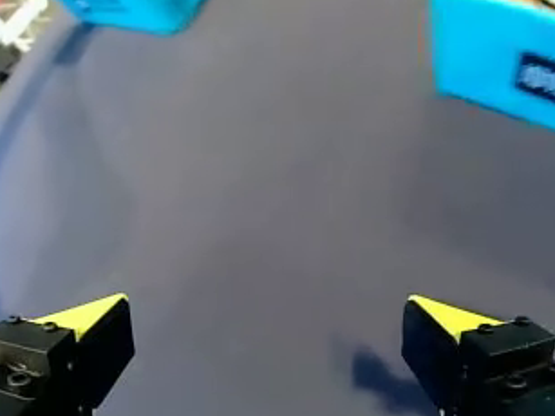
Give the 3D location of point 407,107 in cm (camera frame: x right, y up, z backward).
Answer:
(13.3, 10.0, -36.1)

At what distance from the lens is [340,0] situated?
43.7 cm

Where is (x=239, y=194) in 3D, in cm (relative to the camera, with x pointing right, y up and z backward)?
(-4.0, 1.4, -40.5)

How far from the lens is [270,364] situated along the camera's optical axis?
0.338 meters

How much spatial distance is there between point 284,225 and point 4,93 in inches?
34.81

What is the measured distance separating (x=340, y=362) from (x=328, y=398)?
0.036 m

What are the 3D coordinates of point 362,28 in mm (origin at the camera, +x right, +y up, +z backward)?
(104, 213, -411)

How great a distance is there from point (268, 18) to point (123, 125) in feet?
0.852

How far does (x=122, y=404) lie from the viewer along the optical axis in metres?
0.380

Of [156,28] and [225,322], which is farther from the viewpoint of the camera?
[156,28]

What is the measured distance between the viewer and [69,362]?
0.076 meters

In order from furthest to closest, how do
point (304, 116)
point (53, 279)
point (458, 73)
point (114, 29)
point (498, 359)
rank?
1. point (114, 29)
2. point (53, 279)
3. point (304, 116)
4. point (458, 73)
5. point (498, 359)

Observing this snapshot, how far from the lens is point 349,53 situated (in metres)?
0.407

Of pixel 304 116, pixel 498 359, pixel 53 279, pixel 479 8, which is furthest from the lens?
pixel 53 279

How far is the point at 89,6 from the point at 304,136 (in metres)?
0.531

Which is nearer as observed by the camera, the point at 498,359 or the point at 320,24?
the point at 498,359

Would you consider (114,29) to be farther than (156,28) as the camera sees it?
Yes

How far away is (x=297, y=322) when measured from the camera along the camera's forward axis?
1.118ft

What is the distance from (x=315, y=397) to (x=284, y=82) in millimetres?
340

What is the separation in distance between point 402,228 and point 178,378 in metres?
0.273

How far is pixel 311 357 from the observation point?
32.6cm

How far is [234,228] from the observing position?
395 mm

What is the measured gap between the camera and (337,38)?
0.420 meters
